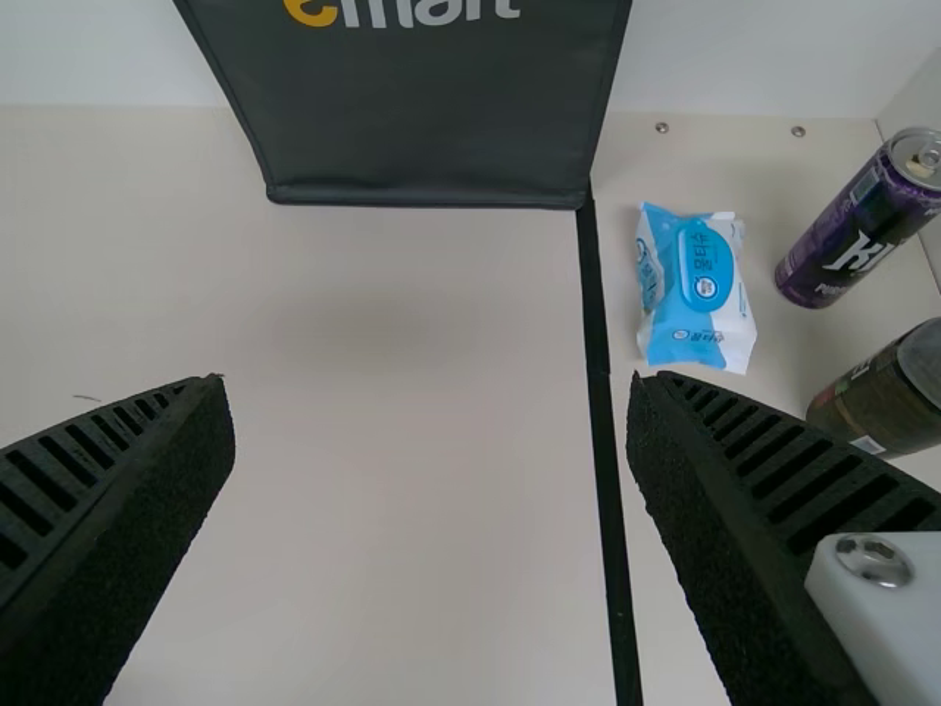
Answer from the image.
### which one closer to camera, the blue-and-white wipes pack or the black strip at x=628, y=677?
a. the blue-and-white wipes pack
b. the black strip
b

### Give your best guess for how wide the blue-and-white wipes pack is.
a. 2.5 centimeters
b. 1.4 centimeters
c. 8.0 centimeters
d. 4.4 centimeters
c

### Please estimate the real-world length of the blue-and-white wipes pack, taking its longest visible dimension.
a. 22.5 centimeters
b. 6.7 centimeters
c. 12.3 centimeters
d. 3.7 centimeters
c

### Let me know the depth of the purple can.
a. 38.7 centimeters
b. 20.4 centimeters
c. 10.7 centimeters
a

